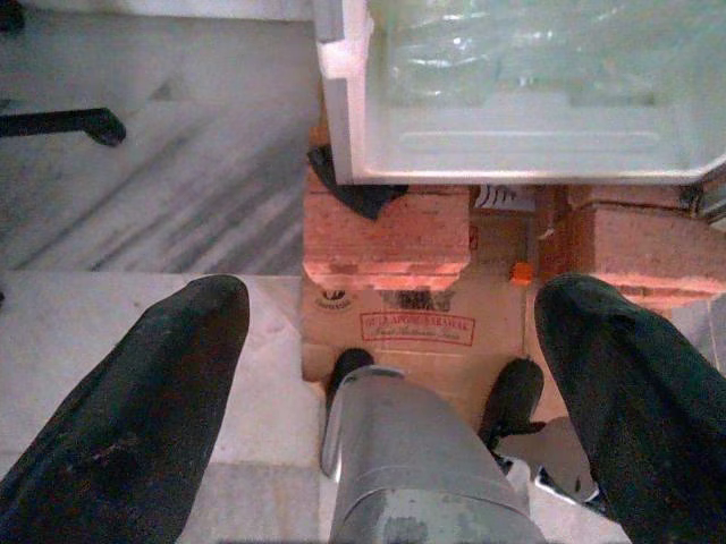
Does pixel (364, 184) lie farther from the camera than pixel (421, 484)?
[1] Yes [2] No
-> [1]
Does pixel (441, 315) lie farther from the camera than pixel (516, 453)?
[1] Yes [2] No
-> [1]
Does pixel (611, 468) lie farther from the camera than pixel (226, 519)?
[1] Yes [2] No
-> [2]
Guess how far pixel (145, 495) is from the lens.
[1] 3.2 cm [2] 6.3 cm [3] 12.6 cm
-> [2]
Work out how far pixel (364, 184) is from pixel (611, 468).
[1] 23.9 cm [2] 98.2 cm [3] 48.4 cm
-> [3]
